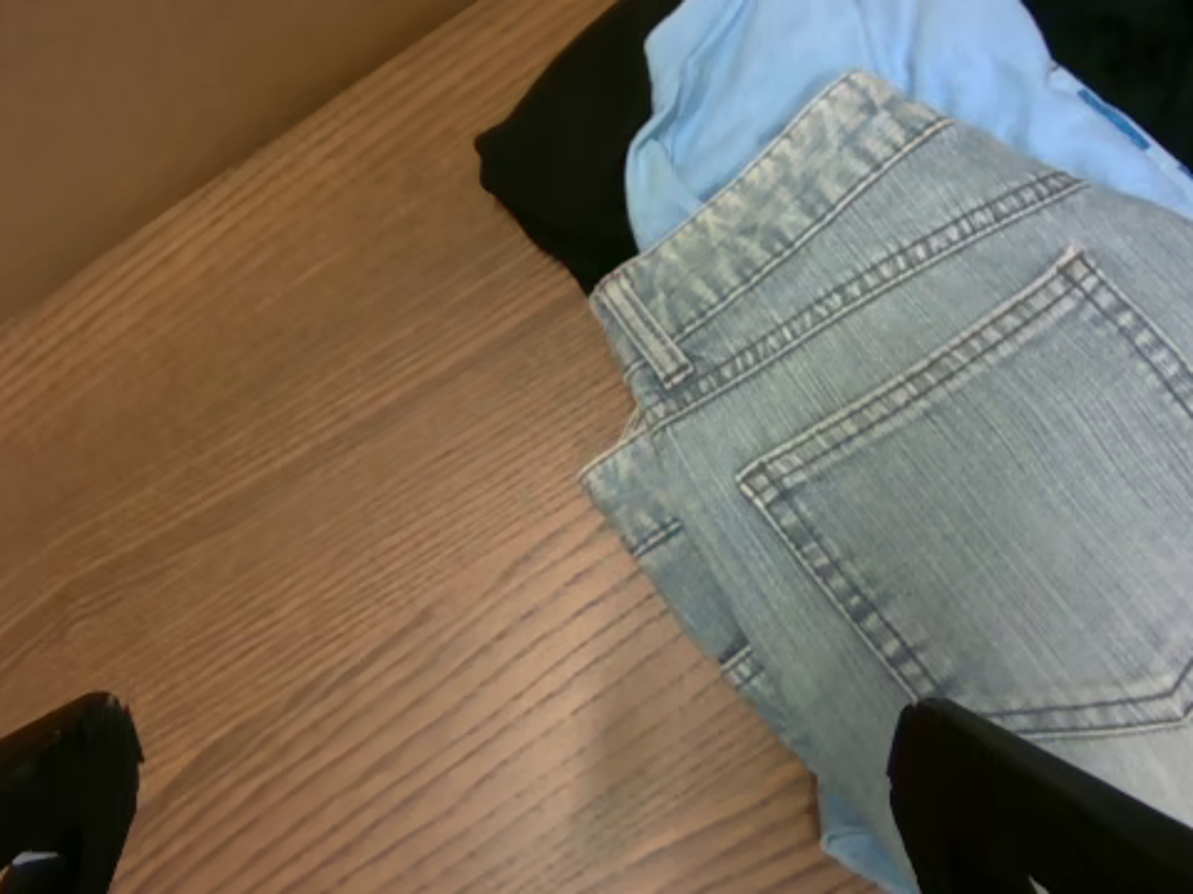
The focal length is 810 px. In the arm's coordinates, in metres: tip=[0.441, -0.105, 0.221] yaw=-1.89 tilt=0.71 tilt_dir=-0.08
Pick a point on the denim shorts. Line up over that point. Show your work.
Denim shorts: pixel (953, 483)
Going straight down, the gripper lands at: (634, 683)
Offset right in the image ~ 0.106 m
Offset up in the image ~ 0.064 m
Image right, in the arm's axes = (cos(yaw), sin(yaw)) = (cos(-1.89), sin(-1.89)) = (-0.314, -0.949)
Image up, in the arm's axes = (-sin(yaw), cos(yaw)) = (0.949, -0.314)
Move = offset right * image right + offset up * image up = 0.106 * (-0.314, -0.949) + 0.064 * (0.949, -0.314) = (0.027, -0.121) m
New position = tip + move = (0.441, -0.105) + (0.027, -0.121) = (0.468, -0.226) m
Length of the move = sqrt(0.027**2 + (-0.121)**2) = 0.124 m
Lined up already (within 0.02 m)? 0.124 >= 0.02, so no
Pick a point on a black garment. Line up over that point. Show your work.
Black garment: pixel (555, 150)
Going straight down, the gripper lands at: (634, 683)
Offset right in the image ~ -0.024 m
Offset up in the image ~ 0.217 m
Image right, in the arm's axes = (cos(yaw), sin(yaw)) = (cos(-1.89), sin(-1.89)) = (-0.314, -0.949)
Image up, in the arm's axes = (-sin(yaw), cos(yaw)) = (0.949, -0.314)
Move = offset right * image right + offset up * image up = -0.024 * (-0.314, -0.949) + 0.217 * (0.949, -0.314) = (0.213, -0.045) m
New position = tip + move = (0.441, -0.105) + (0.213, -0.045) = (0.654, -0.150) m
Length of the move = sqrt(0.213**2 + (-0.045)**2) = 0.218 m
Lined up already (within 0.02 m)? 0.218 >= 0.02, so no
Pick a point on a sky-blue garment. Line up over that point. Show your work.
Sky-blue garment: pixel (744, 53)
Going straight down, the gripper lands at: (634, 683)
Offset right in the image ~ 0.053 m
Offset up in the image ~ 0.239 m
Image right, in the arm's axes = (cos(yaw), sin(yaw)) = (cos(-1.89), sin(-1.89)) = (-0.314, -0.949)
Image up, in the arm's axes = (-sin(yaw), cos(yaw)) = (0.949, -0.314)
Move = offset right * image right + offset up * image up = 0.053 * (-0.314, -0.949) + 0.239 * (0.949, -0.314) = (0.210, -0.125) m
New position = tip + move = (0.441, -0.105) + (0.210, -0.125) = (0.651, -0.230) m
Length of the move = sqrt(0.210**2 + (-0.125)**2) = 0.244 m
Lined up already (within 0.02 m)? 0.244 >= 0.02, so no
